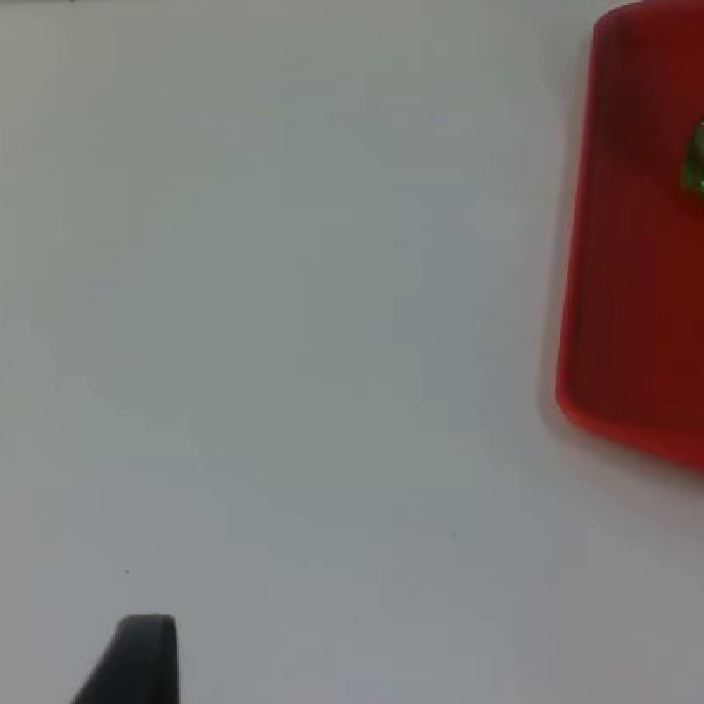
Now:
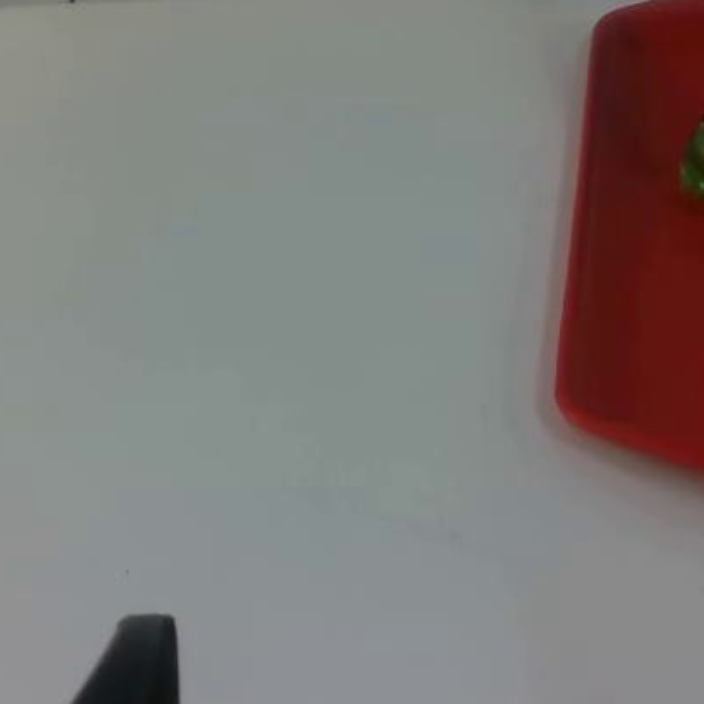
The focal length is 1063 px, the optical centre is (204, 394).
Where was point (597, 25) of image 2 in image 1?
[597, 23]
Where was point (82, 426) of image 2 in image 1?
[82, 426]
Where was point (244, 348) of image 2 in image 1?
[244, 348]
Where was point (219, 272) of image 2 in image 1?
[219, 271]
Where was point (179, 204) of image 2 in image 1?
[179, 203]
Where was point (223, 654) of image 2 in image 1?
[223, 655]
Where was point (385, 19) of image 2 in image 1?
[385, 18]
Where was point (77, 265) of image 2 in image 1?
[76, 264]
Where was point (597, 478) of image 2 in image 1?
[597, 479]
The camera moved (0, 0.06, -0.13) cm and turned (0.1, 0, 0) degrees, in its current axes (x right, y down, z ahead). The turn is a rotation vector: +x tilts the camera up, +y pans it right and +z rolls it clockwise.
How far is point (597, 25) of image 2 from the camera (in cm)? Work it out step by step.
Same point in image 1: (597, 23)
Lens distortion: small
With the camera's turn undone = (597, 23) rotated by (-0.1, 0, 0) degrees = (597, 25)
Shift in x = 597 - 597 = 0 px, too small to triangulate
Depth ~ 66.6 cm
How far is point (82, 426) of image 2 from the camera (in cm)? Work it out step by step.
Same point in image 1: (82, 426)
Lens distortion: small
With the camera's turn undone = (82, 426) rotated by (-0.1, 0, 0) degrees = (82, 428)
Shift in y = 428 - 426 = 2 px, too small to triangulate
Depth ~ 50.3 cm
